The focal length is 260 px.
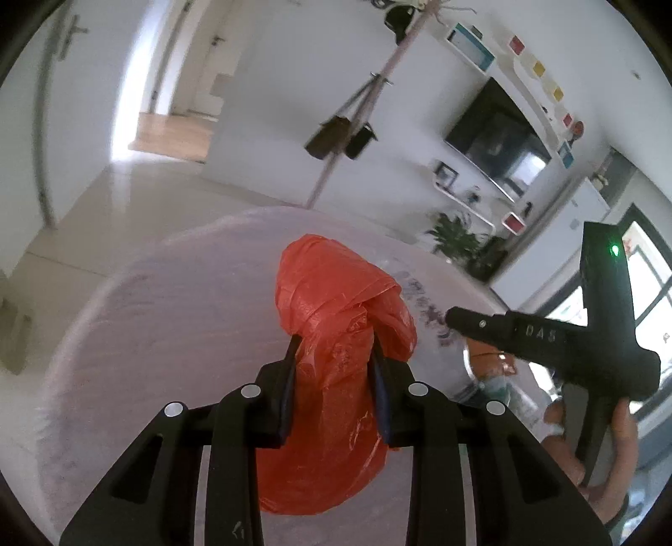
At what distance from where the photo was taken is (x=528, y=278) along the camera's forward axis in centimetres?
209.7

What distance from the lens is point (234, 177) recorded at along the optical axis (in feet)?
4.65

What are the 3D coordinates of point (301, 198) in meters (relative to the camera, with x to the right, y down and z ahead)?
(-0.220, -0.514, 1.589)

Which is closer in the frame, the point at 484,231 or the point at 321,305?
the point at 321,305

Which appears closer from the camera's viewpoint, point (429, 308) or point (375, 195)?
point (429, 308)

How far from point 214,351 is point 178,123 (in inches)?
105.87

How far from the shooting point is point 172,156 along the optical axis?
4.718 ft

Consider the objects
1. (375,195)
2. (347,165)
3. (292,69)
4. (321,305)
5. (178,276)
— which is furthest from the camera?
(375,195)

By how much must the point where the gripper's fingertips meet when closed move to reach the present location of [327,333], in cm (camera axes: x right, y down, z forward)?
(-0.3, -1.3, -3.0)

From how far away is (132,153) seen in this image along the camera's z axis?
1.25m

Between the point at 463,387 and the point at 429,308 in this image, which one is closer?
the point at 463,387

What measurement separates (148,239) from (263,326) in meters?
1.14

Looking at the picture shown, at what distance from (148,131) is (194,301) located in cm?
242.4

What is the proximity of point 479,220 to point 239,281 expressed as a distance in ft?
7.30

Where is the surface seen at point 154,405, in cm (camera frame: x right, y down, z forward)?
(-10.0, 7.0, 10.5)

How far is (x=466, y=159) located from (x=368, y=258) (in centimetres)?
172.9

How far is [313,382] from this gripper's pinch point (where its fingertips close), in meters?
0.04

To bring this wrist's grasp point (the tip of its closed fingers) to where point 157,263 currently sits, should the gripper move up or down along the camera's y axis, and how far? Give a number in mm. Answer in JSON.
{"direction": "up", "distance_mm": 46}

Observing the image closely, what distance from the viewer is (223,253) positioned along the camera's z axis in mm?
193

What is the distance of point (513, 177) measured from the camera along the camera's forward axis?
1601 mm

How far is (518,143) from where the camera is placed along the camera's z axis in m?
1.37

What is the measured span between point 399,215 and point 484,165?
773 mm

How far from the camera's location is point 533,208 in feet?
6.37

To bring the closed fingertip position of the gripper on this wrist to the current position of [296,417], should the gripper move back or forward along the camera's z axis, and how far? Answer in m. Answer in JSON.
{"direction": "back", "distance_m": 0.044}

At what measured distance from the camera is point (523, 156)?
57.28 inches

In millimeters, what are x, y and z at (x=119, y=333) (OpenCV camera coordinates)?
(-131, 33, 114)

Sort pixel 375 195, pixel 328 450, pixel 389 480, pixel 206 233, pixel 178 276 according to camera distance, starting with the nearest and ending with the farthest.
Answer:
pixel 328 450, pixel 389 480, pixel 178 276, pixel 206 233, pixel 375 195
